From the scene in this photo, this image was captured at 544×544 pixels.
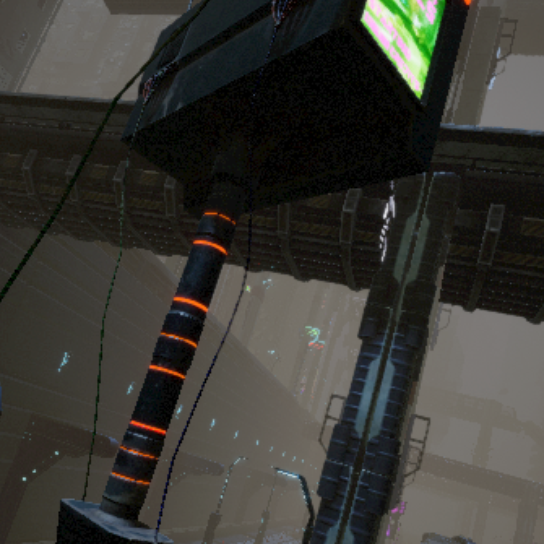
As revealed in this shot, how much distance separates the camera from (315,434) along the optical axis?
61907 mm

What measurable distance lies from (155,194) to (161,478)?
71.4ft

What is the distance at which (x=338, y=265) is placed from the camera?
1160 cm

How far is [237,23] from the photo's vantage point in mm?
4076

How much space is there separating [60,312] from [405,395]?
14.7 meters

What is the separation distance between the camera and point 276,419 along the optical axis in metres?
51.3

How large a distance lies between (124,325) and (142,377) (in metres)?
3.88

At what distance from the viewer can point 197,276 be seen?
3716mm

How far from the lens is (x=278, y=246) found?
1176 centimetres

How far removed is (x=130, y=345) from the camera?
80.1ft

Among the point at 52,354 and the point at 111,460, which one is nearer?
the point at 52,354

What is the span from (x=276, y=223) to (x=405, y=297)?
10.1 feet

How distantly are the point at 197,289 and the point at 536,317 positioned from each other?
9291 mm

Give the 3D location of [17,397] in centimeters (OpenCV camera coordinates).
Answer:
(-913, 452, 1792)

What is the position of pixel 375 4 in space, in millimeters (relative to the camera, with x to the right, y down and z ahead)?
(608, -1557, 3309)

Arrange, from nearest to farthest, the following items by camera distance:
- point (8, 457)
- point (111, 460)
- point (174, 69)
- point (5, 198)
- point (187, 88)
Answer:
point (187, 88) < point (174, 69) < point (5, 198) < point (8, 457) < point (111, 460)

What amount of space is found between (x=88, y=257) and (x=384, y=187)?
13.9 m

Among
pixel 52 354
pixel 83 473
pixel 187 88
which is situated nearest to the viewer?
pixel 187 88

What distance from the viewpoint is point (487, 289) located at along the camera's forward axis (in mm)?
10567

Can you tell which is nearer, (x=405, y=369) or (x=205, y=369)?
(x=405, y=369)

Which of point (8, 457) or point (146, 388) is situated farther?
point (8, 457)

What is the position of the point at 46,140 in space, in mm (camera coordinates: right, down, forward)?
(-5523, -3119, 13008)

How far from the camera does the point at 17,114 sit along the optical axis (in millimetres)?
13640
